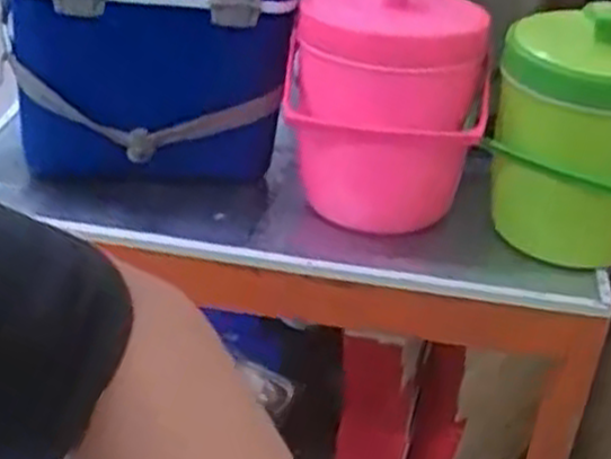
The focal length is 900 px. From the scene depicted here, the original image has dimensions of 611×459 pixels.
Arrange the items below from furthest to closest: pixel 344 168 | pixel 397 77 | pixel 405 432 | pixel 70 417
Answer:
pixel 405 432
pixel 344 168
pixel 397 77
pixel 70 417

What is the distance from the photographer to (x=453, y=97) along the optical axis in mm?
942

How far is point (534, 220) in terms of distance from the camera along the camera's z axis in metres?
1.042

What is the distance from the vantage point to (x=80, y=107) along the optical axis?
1057mm

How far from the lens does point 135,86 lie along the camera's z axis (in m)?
1.035

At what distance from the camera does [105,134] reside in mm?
1064

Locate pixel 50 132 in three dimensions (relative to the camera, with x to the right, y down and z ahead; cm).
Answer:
(-30.5, -11.6, 108.8)

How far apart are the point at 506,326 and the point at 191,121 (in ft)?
1.413

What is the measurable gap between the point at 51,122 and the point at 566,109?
0.596 m

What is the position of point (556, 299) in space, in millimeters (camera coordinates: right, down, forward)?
(277, 77, 977)

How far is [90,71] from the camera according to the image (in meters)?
1.029

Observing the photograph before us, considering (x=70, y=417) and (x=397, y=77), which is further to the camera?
(x=397, y=77)

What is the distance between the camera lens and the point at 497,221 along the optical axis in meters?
1.088

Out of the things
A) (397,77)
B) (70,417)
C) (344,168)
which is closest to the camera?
(70,417)

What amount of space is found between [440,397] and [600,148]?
24.49 inches

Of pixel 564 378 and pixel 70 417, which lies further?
pixel 564 378

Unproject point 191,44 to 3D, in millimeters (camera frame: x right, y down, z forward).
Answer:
(-129, -210, 1023)

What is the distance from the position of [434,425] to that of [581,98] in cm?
72.3

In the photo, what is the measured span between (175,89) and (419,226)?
1.081 ft

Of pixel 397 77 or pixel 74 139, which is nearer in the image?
pixel 397 77

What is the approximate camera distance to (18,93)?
1.054 m

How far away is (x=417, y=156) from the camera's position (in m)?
0.996

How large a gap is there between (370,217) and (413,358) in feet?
1.406
